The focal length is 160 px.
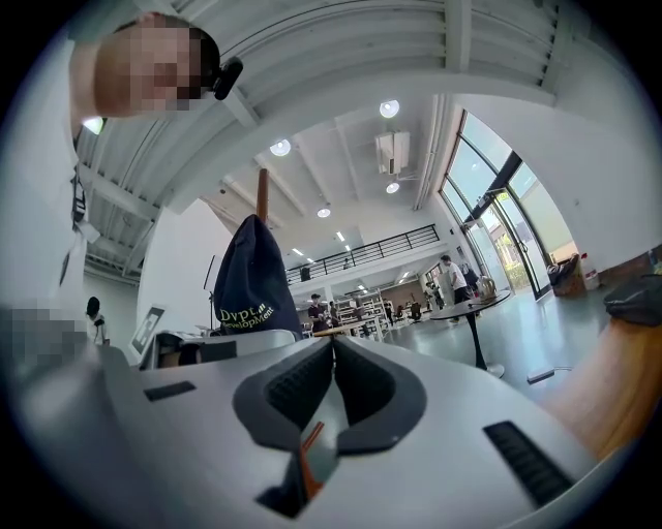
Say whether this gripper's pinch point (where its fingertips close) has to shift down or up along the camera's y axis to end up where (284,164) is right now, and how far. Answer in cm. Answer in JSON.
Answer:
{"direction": "up", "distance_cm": 337.6}

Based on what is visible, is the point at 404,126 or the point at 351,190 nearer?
the point at 404,126

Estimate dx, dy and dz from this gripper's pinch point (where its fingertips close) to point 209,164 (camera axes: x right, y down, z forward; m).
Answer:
(-1.133, -0.958, 0.997)

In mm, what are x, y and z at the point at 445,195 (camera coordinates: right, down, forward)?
(3992, -2297, 4534)

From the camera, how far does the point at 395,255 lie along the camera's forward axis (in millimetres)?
5722

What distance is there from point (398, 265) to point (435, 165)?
12.007ft

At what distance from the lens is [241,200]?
5427 millimetres

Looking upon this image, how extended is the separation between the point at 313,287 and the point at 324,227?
2.640 m

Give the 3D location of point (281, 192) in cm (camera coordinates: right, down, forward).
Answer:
(-195.5, -271.7, 574.6)

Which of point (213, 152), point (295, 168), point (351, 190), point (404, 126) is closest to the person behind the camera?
point (213, 152)

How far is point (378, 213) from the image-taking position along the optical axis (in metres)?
6.331

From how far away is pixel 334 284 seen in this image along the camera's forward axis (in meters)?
6.216

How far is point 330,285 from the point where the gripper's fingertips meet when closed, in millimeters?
6169

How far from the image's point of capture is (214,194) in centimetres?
472.1

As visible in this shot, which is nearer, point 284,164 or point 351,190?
point 284,164

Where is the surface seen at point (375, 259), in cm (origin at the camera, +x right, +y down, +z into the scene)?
(175.2, -5.3, 599.1)

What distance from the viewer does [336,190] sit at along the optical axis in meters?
6.062

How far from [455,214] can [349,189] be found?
4094 millimetres

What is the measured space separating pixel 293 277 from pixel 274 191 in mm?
3708

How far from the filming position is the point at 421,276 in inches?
254.95

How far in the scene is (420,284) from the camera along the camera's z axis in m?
6.430

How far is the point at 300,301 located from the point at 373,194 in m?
5.500

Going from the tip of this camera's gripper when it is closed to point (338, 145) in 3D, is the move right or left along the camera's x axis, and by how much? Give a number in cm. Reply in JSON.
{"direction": "right", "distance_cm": 24.7}

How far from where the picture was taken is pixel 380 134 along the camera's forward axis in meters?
3.706

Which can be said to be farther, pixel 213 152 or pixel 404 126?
pixel 404 126

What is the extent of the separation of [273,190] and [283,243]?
2432 millimetres

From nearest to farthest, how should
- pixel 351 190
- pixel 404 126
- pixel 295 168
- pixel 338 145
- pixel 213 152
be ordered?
pixel 213 152
pixel 404 126
pixel 338 145
pixel 295 168
pixel 351 190
